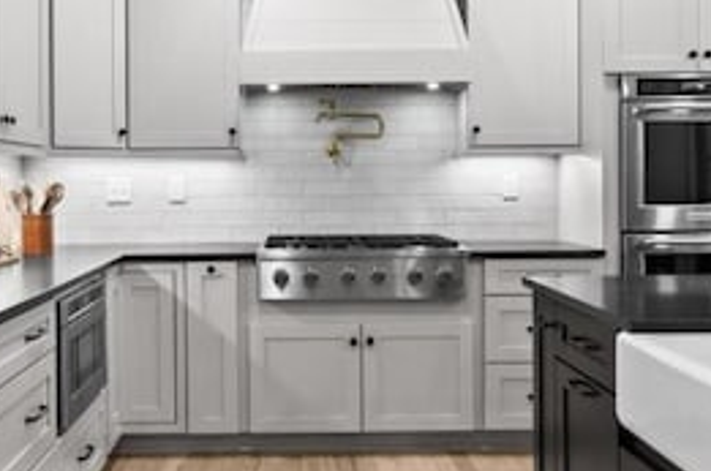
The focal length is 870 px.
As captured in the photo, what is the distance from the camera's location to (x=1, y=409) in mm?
2234

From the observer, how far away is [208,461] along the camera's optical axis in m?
3.86

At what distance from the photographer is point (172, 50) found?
4036 mm

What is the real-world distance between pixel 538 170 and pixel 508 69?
67 centimetres

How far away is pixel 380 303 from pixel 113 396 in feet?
4.10

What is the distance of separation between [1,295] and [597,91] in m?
2.75

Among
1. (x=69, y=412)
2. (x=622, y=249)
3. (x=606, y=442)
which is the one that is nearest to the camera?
(x=606, y=442)

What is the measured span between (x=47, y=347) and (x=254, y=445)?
4.86ft

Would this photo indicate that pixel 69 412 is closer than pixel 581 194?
Yes

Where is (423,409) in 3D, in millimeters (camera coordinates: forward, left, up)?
(3959, -297, -772)

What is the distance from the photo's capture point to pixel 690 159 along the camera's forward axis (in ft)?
13.0

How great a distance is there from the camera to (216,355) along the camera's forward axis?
3.90 metres

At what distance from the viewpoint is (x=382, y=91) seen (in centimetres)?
443

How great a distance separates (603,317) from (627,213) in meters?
1.99

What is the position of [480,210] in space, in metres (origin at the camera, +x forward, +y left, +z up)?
(4.53, -0.64, 0.14)

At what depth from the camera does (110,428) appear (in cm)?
371

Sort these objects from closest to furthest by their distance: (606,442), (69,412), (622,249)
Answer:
(606,442) < (69,412) < (622,249)

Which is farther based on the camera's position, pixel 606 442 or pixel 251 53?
pixel 251 53

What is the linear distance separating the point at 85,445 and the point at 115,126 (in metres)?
1.51

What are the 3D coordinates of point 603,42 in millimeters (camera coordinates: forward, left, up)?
(3953, -1117, 884)

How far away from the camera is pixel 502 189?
4531mm

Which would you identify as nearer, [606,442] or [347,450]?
[606,442]

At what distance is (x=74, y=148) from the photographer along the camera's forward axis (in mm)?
3858
